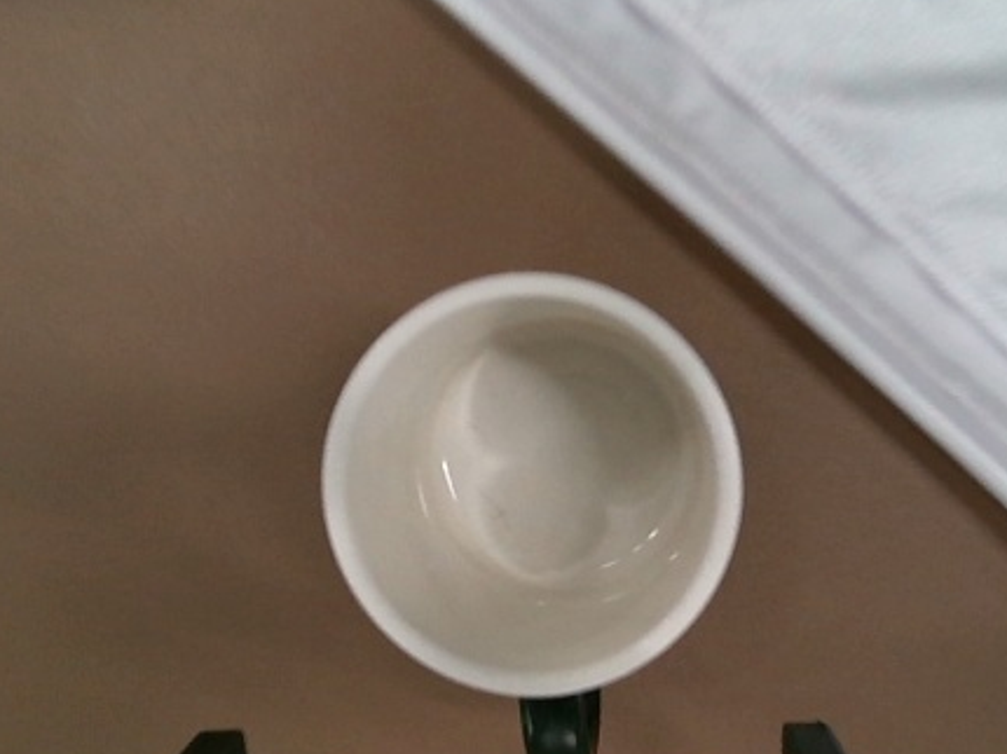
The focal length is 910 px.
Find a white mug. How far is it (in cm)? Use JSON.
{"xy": [532, 481], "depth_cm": 27.5}
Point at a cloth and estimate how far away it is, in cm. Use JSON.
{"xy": [994, 80], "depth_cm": 27.1}
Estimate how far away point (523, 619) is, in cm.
25.3
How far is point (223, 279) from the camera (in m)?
0.29
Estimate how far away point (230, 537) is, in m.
0.29
